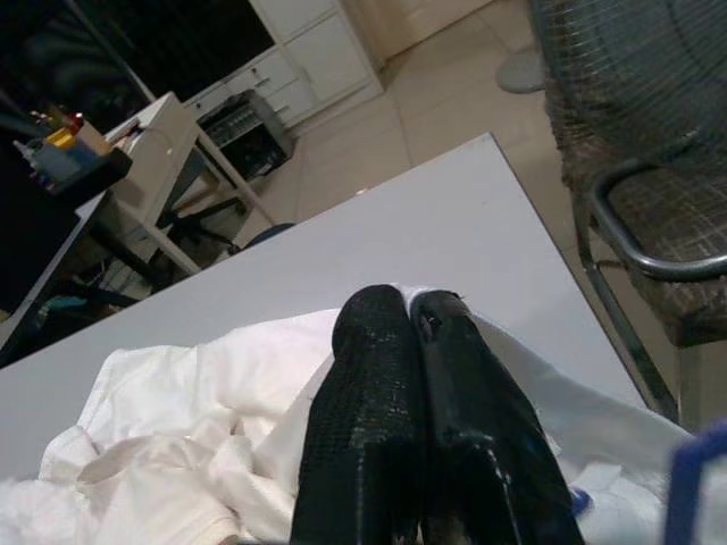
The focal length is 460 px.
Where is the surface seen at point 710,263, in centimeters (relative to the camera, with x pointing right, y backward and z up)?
(40.6, -54.1, 1.2)

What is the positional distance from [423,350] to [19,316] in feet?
2.86

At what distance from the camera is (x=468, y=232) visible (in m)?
0.34

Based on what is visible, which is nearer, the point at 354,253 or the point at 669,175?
the point at 354,253

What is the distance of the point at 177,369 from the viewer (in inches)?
15.08

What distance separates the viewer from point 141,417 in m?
0.35

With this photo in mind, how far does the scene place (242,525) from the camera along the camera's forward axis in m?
0.23

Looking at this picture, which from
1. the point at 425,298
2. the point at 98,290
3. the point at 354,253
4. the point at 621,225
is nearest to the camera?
the point at 425,298

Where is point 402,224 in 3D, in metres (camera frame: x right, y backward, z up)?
(0.031, -0.388, 0.042)

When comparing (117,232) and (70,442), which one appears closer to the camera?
(70,442)

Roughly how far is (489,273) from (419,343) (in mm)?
239

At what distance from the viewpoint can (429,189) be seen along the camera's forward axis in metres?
0.40

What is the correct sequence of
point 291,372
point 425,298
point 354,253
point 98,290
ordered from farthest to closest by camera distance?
point 98,290 > point 354,253 > point 291,372 > point 425,298

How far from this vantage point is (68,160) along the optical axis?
1.00 m

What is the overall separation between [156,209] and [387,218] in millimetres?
865

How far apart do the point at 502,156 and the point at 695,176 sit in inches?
17.49

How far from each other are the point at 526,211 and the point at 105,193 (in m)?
0.94

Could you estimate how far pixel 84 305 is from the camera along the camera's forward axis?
3.124ft

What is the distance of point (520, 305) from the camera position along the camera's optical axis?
276mm

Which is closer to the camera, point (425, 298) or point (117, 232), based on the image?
point (425, 298)

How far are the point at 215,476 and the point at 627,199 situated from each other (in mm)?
677

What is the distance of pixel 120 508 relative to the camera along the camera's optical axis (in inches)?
10.49

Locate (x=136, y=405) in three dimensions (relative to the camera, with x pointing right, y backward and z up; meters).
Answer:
(-0.182, -0.367, -0.105)
